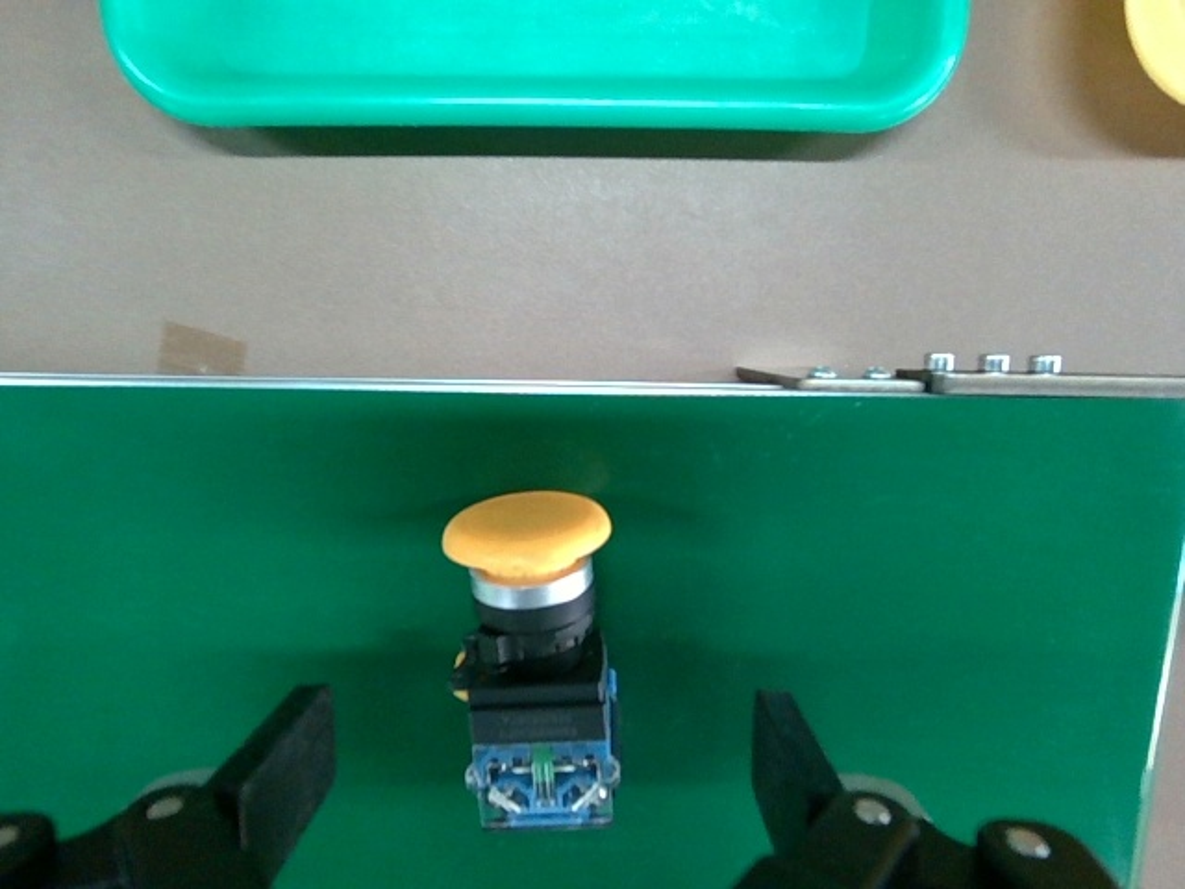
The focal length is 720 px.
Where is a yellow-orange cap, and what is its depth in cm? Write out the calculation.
Location: (524, 538)
Endpoints: (443, 538), (608, 538)
Apparent size = 608 − 443 = 165 px
True size ≈ 3.9 cm
Depth = focal length × true size / apparent size = 720 × 3.9 / 165 = 17.0 cm
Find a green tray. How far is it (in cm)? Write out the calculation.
Location: (224, 63)
Endpoints: (121, 65), (954, 65)
Apparent size = 954 − 121 = 833 px
True size ≈ 24.6 cm
Depth = focal length × true size / apparent size = 720 × 24.6 / 833 = 21.3 cm
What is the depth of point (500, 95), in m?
0.213
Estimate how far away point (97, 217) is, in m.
0.241
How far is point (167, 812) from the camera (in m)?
0.103
